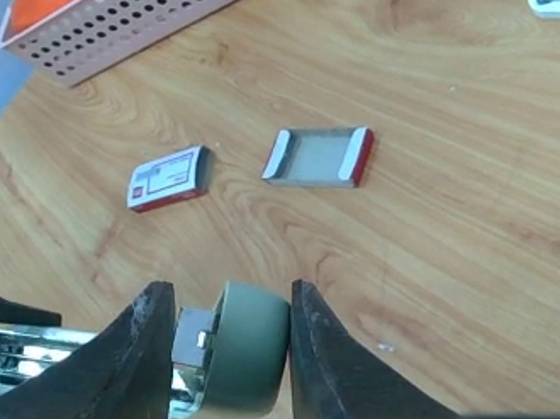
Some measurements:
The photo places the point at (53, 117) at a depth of 26.5 in.
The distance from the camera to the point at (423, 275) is 13.9 in.
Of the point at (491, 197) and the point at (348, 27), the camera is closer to the point at (491, 197).
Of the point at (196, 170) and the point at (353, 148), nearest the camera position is the point at (353, 148).
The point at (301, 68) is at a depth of 19.3 in.
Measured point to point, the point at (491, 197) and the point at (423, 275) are 2.2 in apart.
